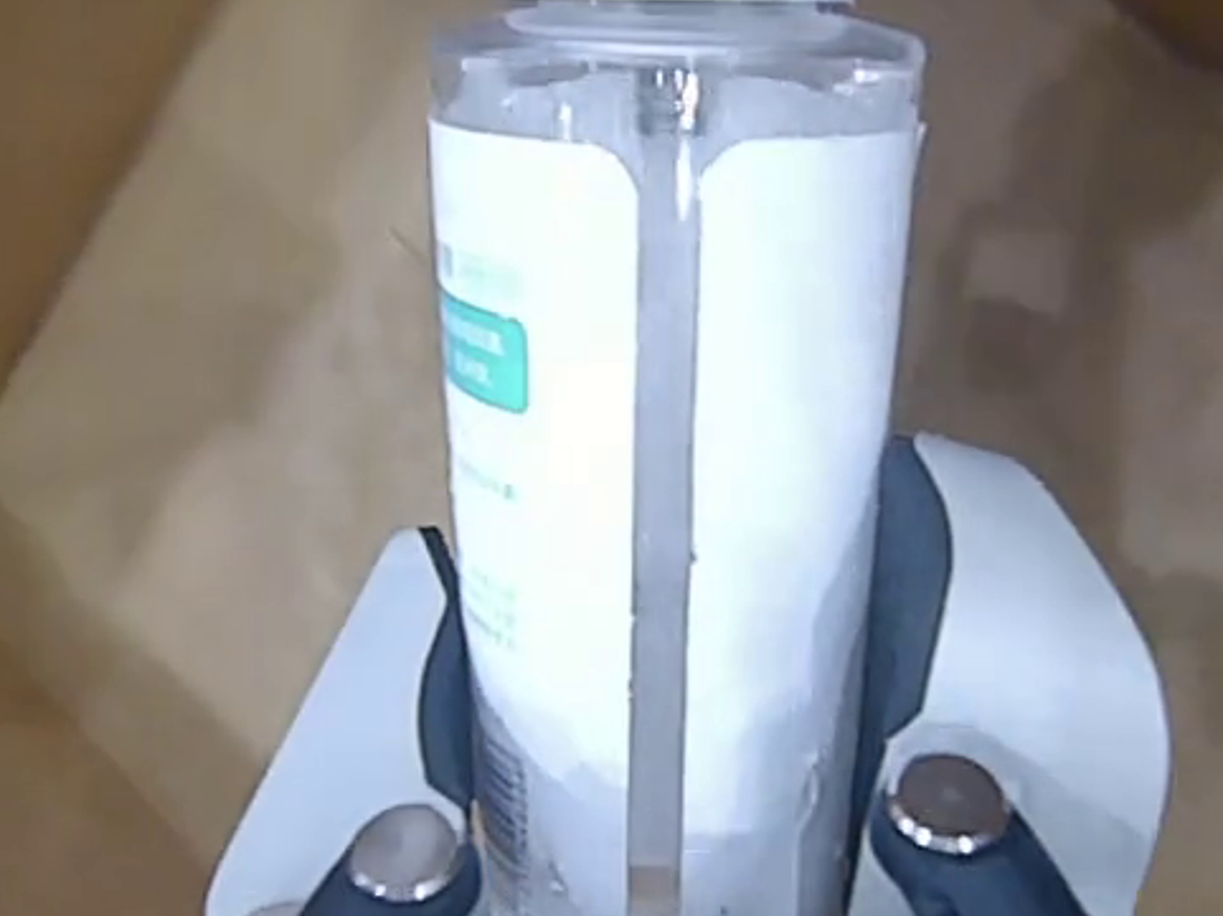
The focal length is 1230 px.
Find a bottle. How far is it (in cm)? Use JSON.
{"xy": [678, 153], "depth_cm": 7.9}
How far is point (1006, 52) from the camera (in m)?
0.179
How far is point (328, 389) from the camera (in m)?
0.220
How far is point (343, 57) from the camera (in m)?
0.212
